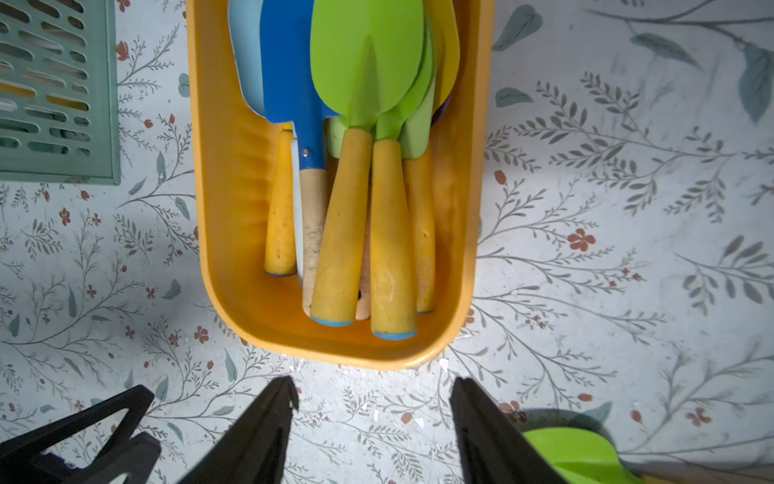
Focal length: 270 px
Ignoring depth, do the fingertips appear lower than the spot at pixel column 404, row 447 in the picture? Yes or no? no
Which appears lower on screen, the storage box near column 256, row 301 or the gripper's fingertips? the gripper's fingertips
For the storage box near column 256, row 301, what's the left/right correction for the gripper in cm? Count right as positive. -9
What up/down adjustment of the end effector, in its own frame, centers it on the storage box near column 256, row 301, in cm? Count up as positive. -4
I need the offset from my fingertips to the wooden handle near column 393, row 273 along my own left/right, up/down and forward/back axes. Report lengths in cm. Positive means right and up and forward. (1, 1, 6)
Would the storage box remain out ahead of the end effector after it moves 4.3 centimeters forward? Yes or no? yes
